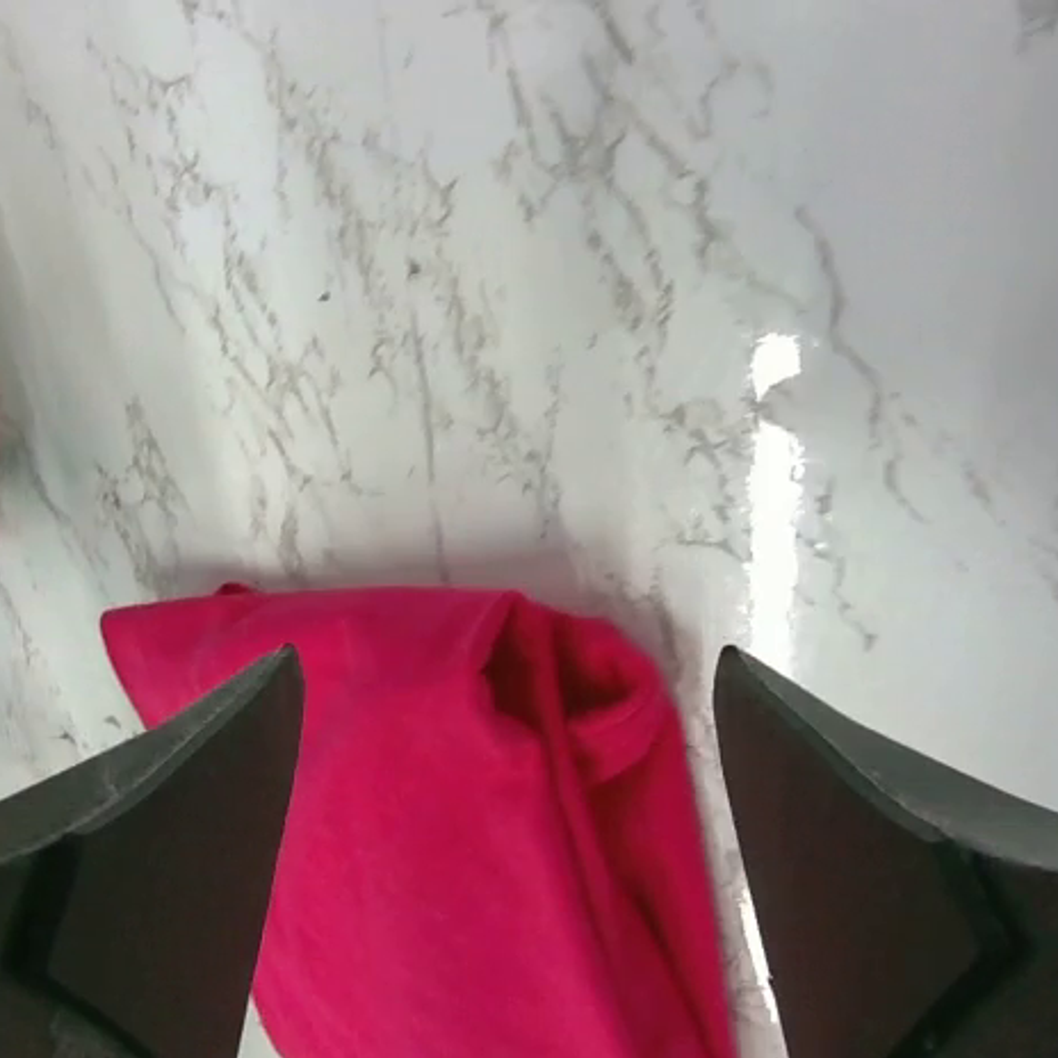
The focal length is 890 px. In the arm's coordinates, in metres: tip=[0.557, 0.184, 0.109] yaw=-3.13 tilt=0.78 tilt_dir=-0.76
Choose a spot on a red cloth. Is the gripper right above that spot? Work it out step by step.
Red cloth: pixel (489, 924)
Where the gripper would land: (720, 529)
Offset right in the picture ≈ -0.047 m
Offset up in the picture ≈ -0.121 m
Picture right, in the arm's axes = (cos(yaw), sin(yaw)) = (cos(-3.13), sin(-3.13)) = (-1.000, -0.012)
Picture up, in the arm's axes = (-sin(yaw), cos(yaw)) = (0.012, -1.000)
Move = offset right × picture right + offset up × picture up = -0.047 × (-1.000, -0.012) + (-0.121) × (0.012, -1.000) = (0.046, 0.122) m
Goal = tip + move = (0.557, 0.184) + (0.046, 0.122) = (0.603, 0.306) m
Distance to move = √(0.046² + 0.122²) = 0.130 m
Lined up (within 0.02 m)? 0.130 ≥ 0.02, so no
